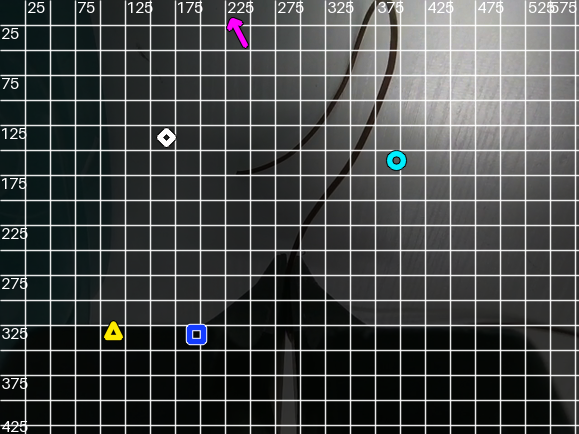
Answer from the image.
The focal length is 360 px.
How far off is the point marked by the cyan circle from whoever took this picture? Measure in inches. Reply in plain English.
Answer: Around 5.5 inches.
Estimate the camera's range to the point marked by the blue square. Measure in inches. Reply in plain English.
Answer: That's 1.3 inches.
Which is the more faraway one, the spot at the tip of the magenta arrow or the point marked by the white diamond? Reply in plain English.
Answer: I'd go with the point marked by the white diamond.
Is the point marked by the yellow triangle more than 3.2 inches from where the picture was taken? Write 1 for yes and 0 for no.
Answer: 0
